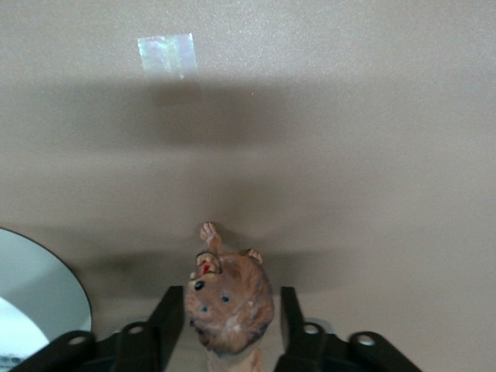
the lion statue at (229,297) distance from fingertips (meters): 0.070
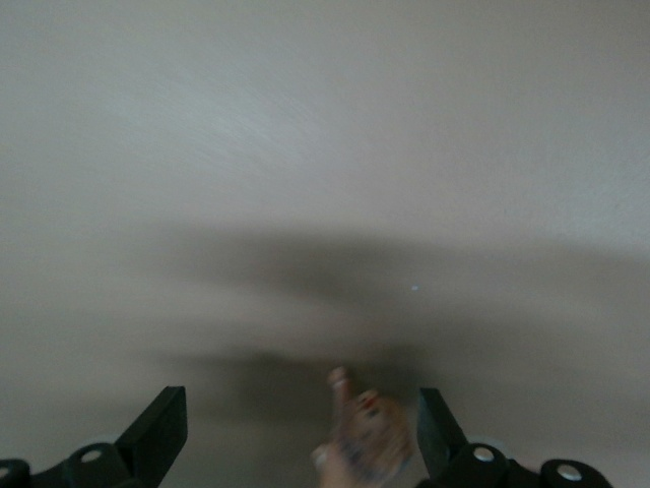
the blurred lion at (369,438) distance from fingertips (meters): 0.041
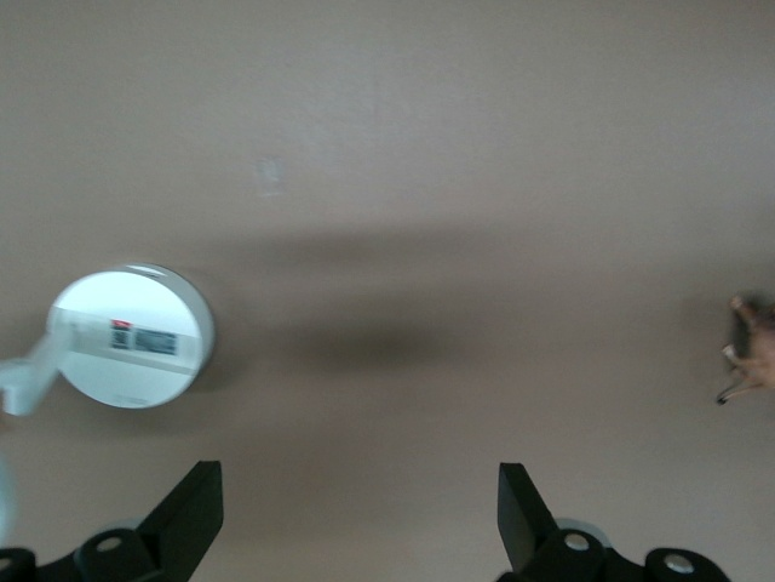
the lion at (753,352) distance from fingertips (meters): 0.443
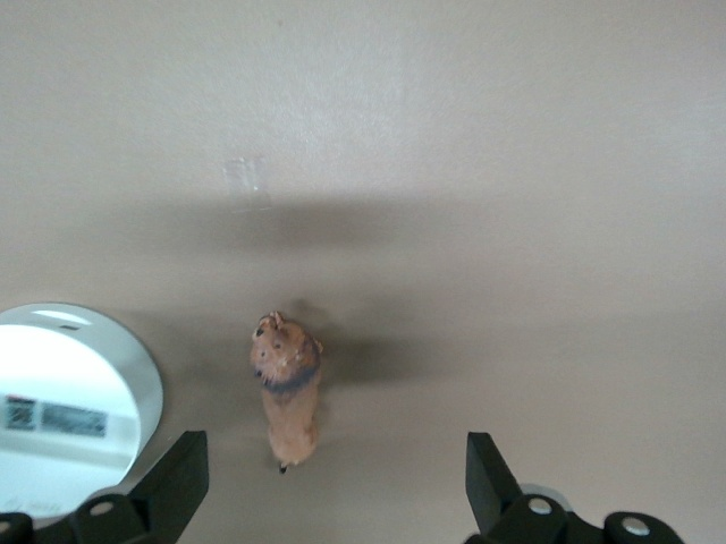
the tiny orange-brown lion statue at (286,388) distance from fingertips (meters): 0.055
